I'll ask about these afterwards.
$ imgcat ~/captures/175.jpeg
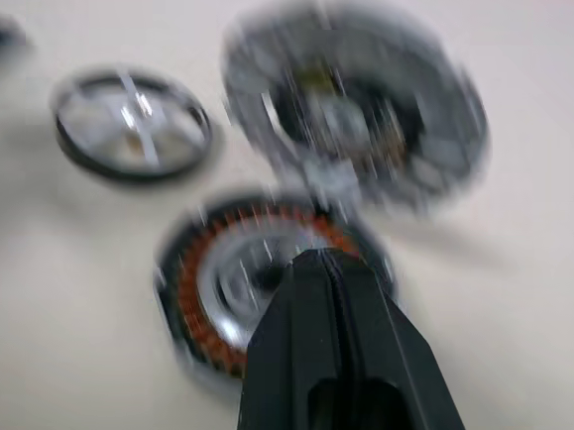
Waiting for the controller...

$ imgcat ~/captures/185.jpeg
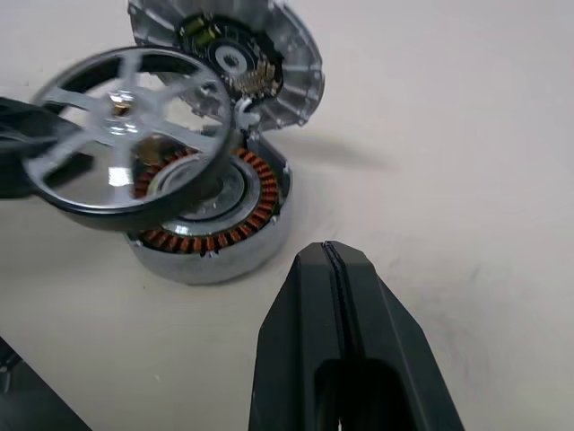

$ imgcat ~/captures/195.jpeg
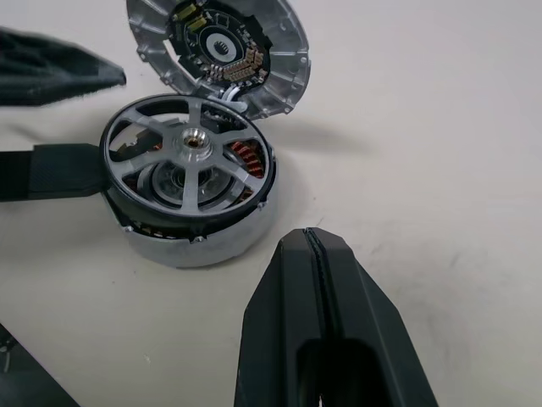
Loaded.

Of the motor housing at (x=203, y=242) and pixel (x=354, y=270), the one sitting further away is the motor housing at (x=203, y=242).
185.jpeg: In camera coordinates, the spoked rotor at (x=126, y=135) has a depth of 128 millimeters.
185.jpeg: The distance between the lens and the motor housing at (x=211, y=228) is 162 millimeters.
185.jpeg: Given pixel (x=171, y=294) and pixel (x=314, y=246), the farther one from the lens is pixel (x=171, y=294).
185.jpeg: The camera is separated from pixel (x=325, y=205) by 197 millimeters.
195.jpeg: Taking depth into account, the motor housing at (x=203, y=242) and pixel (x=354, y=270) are 88 millimeters apart.
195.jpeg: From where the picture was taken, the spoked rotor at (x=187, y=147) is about 157 millimeters away.
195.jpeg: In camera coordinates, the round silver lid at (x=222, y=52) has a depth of 163 millimeters.
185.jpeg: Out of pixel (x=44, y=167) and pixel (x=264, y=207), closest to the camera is pixel (x=44, y=167).
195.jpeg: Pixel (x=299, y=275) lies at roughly 69 millimeters from the camera.
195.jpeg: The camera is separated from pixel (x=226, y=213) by 142 millimeters.
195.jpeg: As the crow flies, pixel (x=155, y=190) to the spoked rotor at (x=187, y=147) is 25 millimeters.
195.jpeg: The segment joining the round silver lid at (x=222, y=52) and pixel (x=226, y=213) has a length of 82 millimeters.
